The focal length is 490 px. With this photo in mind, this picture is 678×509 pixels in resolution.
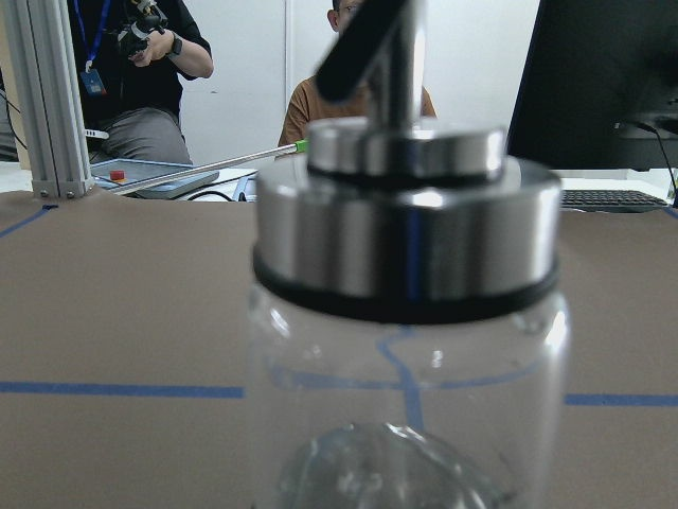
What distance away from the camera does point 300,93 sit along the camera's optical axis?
1590 millimetres

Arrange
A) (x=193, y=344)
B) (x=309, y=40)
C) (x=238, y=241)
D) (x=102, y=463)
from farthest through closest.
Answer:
1. (x=309, y=40)
2. (x=238, y=241)
3. (x=193, y=344)
4. (x=102, y=463)

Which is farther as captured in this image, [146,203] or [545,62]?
[545,62]

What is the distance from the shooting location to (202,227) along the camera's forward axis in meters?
0.556

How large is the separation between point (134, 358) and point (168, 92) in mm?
1478

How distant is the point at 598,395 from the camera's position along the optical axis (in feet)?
0.976

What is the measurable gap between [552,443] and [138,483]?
0.206 metres

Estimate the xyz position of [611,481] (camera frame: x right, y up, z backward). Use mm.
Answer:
(130, -110, -234)

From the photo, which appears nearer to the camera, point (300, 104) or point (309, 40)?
point (300, 104)

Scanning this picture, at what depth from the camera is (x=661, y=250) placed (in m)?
0.540

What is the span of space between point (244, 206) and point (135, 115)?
104.2cm

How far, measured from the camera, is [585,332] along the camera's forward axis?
0.368 metres

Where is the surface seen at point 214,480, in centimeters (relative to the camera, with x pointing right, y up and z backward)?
(-5.8, -10.5, -22.6)

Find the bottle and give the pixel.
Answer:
(407,318)

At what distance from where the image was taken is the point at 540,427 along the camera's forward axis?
0.877 ft

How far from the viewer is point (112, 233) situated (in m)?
0.526

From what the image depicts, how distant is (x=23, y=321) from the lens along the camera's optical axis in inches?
13.83

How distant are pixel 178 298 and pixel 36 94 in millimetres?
364
